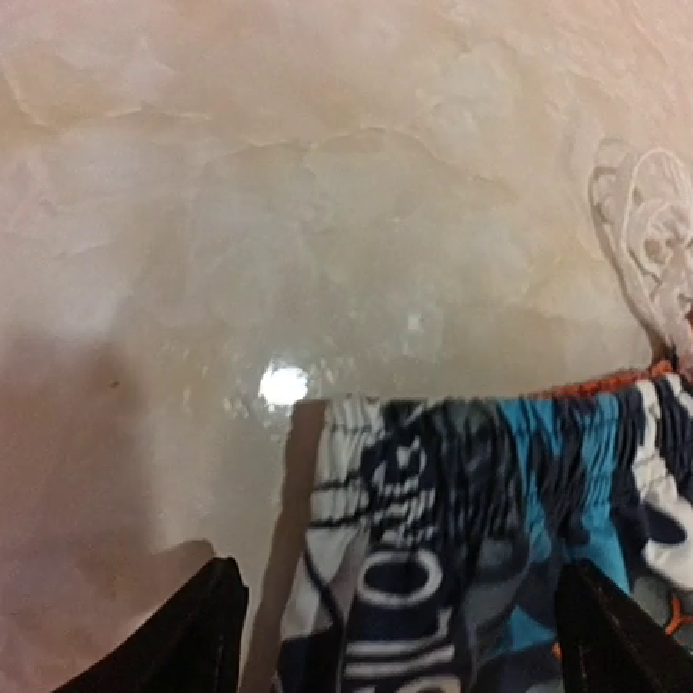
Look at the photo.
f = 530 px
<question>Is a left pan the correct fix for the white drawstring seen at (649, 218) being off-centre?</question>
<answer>no</answer>
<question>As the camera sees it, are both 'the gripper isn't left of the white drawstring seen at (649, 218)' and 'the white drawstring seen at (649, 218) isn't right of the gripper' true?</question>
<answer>no</answer>
